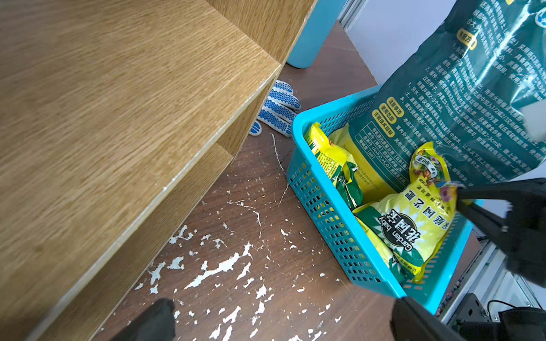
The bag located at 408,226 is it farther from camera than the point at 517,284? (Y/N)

N

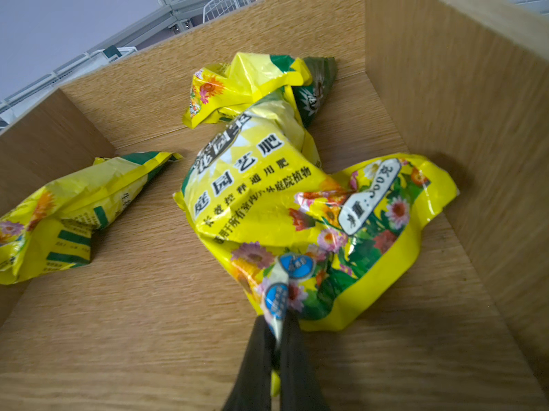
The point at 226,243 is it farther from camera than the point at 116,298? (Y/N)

N

